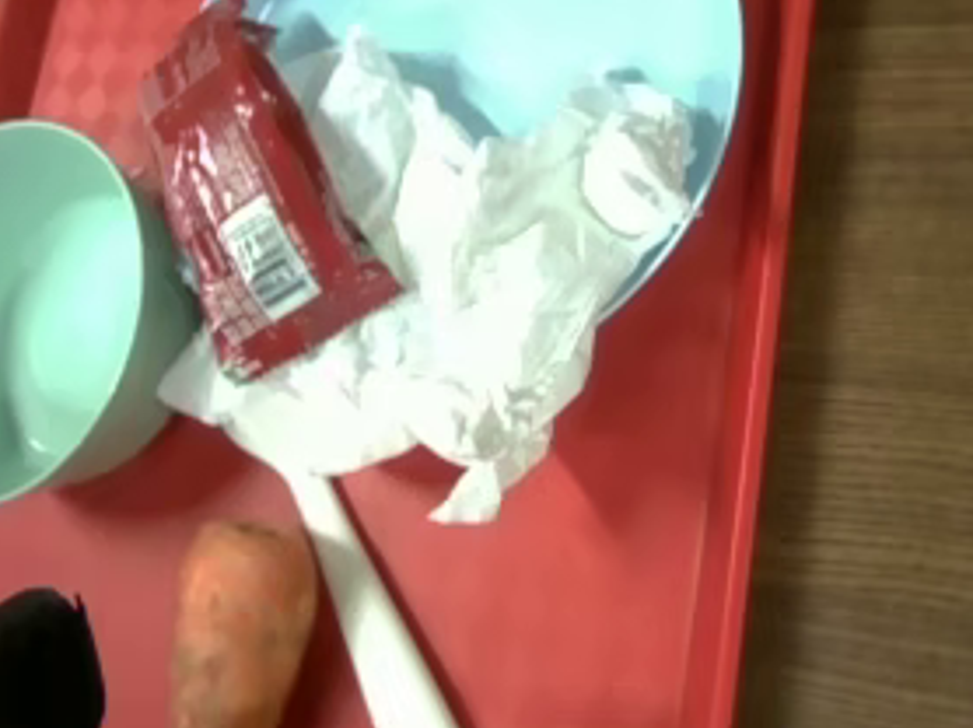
Operator: Which horizontal direction must the red wrapper itself travel to be centred in the picture?
[a] left
[b] right
Robot: [b]
Operator: The gripper's maximum opening is 10 cm. Is the red wrapper too wide to go between the fingers?
[a] Yes
[b] No
Robot: [b]
Operator: With the red wrapper as the goal, is the required motion of the red tray seen at 575,603 to the left or to the right in the image?
[a] left
[b] right
Robot: [a]
